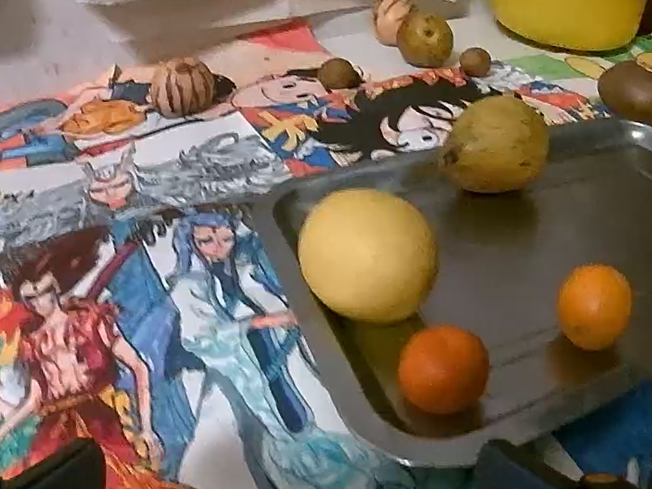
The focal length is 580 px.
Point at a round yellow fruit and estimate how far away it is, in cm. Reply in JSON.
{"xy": [365, 245], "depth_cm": 22.2}
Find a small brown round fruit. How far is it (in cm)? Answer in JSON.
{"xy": [335, 72], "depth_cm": 45.4}
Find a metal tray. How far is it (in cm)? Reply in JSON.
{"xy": [627, 196], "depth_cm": 31.0}
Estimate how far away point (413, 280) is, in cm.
22.5
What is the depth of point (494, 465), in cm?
12.4
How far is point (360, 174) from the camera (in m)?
0.331
